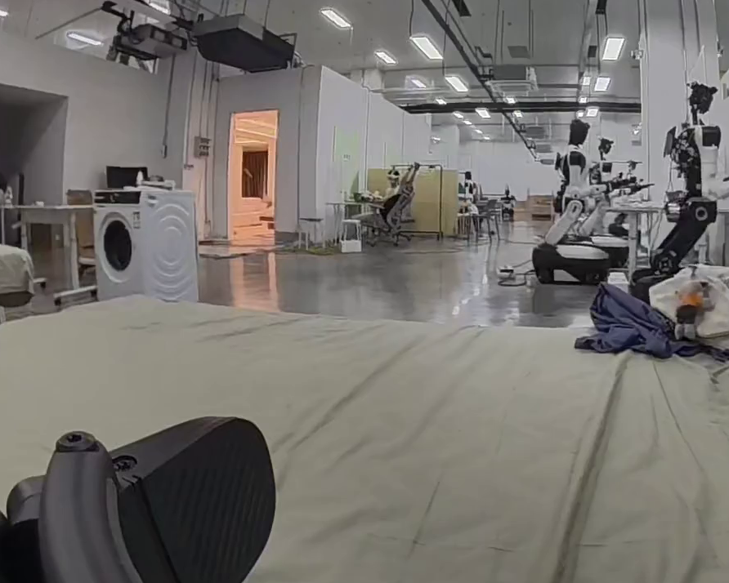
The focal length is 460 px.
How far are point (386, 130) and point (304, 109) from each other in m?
1.50

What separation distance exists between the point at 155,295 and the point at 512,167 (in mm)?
6031

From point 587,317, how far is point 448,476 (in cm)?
279.3

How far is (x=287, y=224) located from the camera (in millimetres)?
7757

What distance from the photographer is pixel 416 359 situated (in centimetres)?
93.0

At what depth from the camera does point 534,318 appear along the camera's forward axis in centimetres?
309.7

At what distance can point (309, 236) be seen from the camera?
7490 millimetres

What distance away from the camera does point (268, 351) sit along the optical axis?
3.298 feet

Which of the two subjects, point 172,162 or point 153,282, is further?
point 172,162

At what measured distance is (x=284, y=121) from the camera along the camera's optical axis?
7550mm

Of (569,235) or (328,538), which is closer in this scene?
(328,538)

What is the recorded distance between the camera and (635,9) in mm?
5180

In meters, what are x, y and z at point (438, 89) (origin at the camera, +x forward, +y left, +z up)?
(7.660, -1.178, 3.561)

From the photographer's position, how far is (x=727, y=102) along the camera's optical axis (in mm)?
2937

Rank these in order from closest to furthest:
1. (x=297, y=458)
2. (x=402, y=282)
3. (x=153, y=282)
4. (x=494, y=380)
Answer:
(x=297, y=458), (x=494, y=380), (x=153, y=282), (x=402, y=282)

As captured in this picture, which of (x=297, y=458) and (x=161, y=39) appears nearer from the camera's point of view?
(x=297, y=458)

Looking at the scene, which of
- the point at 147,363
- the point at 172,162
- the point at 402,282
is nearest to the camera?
the point at 147,363

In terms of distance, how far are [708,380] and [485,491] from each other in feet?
1.52

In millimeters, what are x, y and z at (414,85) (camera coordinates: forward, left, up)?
(7777, -757, 3657)

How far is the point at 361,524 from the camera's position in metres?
0.44

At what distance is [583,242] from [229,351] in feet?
12.87

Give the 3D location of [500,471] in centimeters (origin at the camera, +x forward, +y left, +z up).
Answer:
(50.8, -14.3, -21.4)

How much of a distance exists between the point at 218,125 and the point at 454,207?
14.768 ft
